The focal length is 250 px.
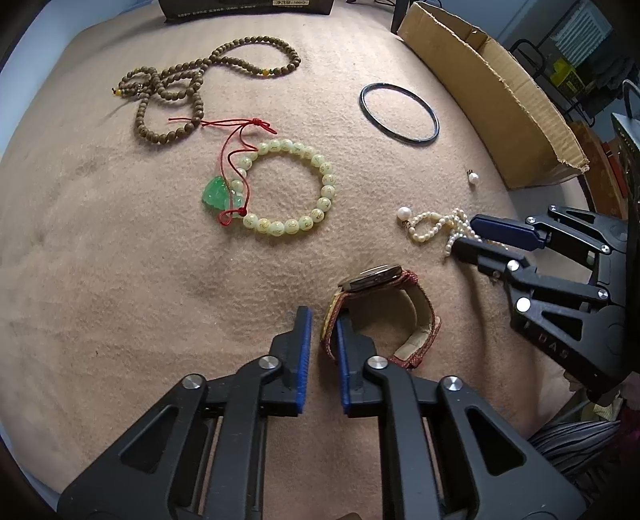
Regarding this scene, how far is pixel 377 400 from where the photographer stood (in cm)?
6.5

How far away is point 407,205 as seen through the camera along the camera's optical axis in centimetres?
14.8

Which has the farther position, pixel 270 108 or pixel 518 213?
pixel 518 213

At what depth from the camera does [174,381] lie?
10.1 cm

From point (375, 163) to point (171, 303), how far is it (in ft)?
0.48

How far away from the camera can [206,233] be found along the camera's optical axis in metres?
0.12

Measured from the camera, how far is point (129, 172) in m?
0.12

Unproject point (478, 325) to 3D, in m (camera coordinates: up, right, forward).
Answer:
(-0.050, 0.108, 0.138)

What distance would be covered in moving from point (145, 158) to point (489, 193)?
0.862 feet

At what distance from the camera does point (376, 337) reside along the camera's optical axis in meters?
0.12

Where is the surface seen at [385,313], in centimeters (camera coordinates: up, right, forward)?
(-3.3, 3.5, 12.9)

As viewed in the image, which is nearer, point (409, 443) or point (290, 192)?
point (409, 443)

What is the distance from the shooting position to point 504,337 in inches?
5.52

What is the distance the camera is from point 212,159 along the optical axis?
5.24 inches

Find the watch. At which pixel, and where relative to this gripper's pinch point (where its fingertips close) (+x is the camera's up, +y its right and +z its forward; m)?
(384,308), offset (0.004, 0.035, -0.001)

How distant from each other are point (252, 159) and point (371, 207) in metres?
0.08

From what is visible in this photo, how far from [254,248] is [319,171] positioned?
0.06 m

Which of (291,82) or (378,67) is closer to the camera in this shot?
(291,82)
